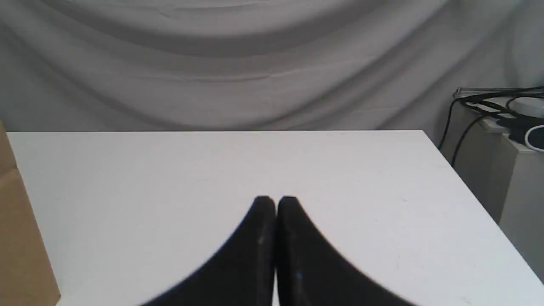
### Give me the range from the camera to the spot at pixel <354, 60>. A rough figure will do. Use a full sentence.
The range from the camera to the spot at pixel <354, 60> is 33 inches.

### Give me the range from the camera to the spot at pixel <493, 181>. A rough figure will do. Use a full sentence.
The range from the camera to the spot at pixel <493, 181> is 35 inches.

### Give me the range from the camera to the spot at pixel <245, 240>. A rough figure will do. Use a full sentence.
The range from the camera to the spot at pixel <245, 240> is 3 inches.

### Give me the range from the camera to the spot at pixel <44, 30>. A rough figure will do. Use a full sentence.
The range from the camera to the spot at pixel <44, 30> is 30 inches.

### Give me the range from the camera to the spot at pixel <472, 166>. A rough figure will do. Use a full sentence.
The range from the camera to the spot at pixel <472, 166> is 38 inches.

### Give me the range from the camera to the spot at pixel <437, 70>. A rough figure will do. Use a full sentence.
The range from the camera to the spot at pixel <437, 70> is 35 inches.

